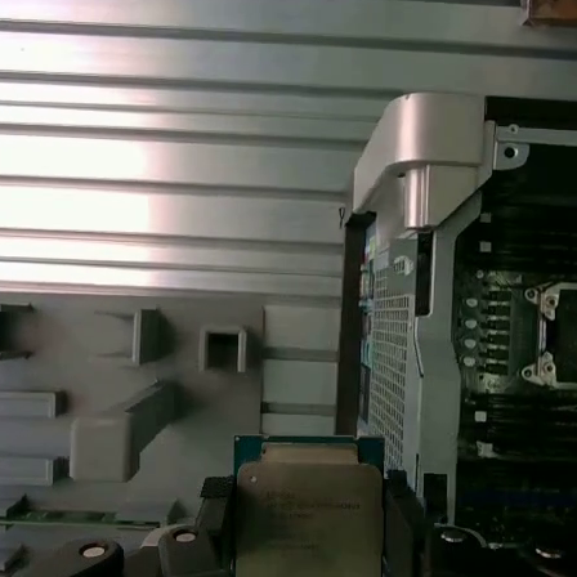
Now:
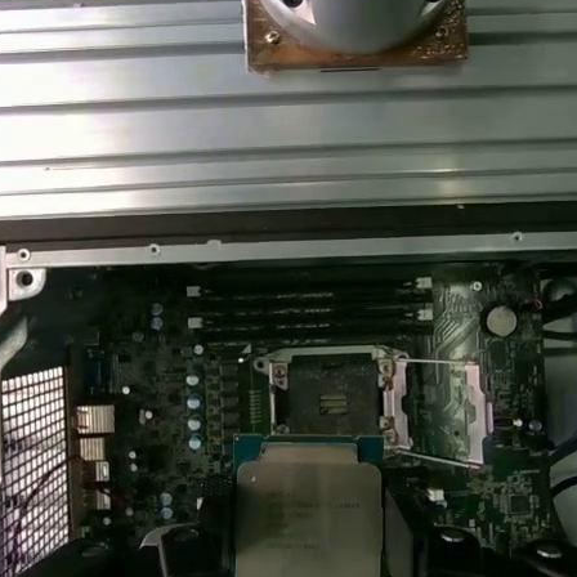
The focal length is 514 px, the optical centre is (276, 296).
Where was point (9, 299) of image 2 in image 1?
[494, 168]
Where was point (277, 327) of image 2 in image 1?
[548, 261]
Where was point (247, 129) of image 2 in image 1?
[516, 79]
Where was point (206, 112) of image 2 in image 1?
[479, 59]
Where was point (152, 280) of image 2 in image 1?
hidden
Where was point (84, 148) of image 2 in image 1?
[362, 80]
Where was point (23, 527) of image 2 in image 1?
hidden
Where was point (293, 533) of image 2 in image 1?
moved
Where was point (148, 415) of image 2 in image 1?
hidden
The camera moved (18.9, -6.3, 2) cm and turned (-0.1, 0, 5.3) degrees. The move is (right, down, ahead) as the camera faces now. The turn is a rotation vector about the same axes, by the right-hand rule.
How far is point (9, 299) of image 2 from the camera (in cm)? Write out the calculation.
Same point in image 1: (494, 168)
Lens distortion: small
Corrected for the turn = (494, 168) rotated by (0.1, 0, -5.3) degrees = (481, 147)
Disparity in x = 481 − 9 = 472 px
Pixels from centre = 481 − 276 = 205 px
Depth = (focal length × move right − pixels from centre × move ahead) / disparity = (514 × 18.9 − 205 × 2) / 472 = (9714.6 − 410) / 472 = 9304.6 / 472 = 19.7 cm
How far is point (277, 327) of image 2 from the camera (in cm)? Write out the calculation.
Same point in image 1: (548, 261)
Lens distortion: small
Corrected for the turn = (548, 261) rotated by (0.1, 0, -5.3) degrees = (544, 235)
Disparity in x = 544 − 277 = 267 px
Pixels from centre = 544 − 276 = 268 px
Depth = (focal length × move right − pixels from centre × move ahead) / disparity = (514 × 18.9 − 268 × 2) / 267 = (9714.6 − 536) / 267 = 9178.6 / 267 = 34.4 cm
